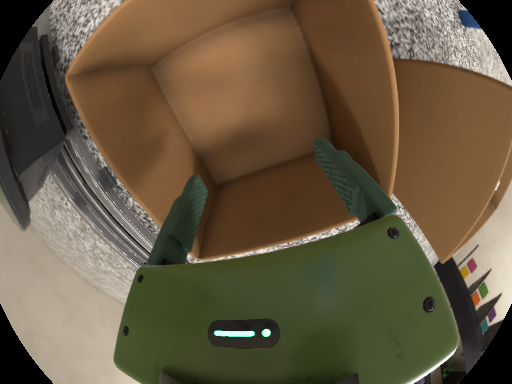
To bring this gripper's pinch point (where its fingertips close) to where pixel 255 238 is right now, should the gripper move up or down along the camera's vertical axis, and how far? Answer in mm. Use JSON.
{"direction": "down", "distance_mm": 78}

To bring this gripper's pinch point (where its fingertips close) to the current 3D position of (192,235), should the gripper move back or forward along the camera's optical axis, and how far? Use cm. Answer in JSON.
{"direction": "back", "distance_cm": 3.2}

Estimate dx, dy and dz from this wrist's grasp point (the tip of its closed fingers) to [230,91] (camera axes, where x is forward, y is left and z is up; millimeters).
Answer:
(86, 41, 136)

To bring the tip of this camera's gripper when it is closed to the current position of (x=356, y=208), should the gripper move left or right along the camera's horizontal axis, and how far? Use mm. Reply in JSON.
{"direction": "right", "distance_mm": 56}

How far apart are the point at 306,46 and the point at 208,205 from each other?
1.015 ft

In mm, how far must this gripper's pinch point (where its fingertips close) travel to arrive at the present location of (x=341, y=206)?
115

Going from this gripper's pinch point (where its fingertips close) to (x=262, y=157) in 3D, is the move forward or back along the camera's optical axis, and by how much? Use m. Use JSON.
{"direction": "forward", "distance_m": 0.160}

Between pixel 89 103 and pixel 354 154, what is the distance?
32.3cm

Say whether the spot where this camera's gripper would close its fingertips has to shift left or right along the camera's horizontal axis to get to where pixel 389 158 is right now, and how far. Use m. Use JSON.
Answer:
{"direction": "right", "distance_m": 0.128}

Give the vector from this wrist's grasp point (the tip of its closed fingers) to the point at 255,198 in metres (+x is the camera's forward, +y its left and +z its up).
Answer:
(0.113, 0.001, -0.032)

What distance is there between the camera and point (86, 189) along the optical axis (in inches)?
12.48

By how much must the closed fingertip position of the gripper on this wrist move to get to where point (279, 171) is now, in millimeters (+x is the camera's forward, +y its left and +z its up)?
(145, -41, 14)

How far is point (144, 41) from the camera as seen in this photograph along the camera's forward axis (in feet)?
0.336

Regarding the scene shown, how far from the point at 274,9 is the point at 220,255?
0.364 m

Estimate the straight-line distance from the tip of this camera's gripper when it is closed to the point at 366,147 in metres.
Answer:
0.136

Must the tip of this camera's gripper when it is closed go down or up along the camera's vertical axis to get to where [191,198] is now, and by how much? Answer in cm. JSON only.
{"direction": "down", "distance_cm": 2.7}

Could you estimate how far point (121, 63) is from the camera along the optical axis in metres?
0.114

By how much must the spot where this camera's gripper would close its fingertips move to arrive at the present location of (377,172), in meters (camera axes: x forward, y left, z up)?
(0.012, -0.139, 0.000)

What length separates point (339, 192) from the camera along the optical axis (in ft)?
0.326

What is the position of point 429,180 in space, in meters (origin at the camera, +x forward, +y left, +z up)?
(0.178, -0.298, 0.020)
